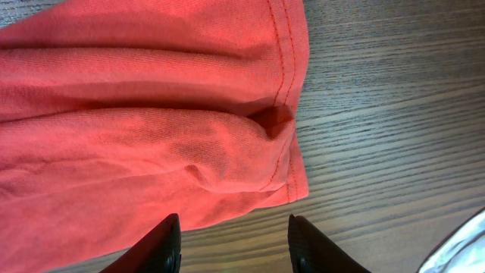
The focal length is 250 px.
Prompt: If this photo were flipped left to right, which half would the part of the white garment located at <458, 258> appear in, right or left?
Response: Left.

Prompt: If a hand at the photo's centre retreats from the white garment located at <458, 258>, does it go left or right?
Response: Left.

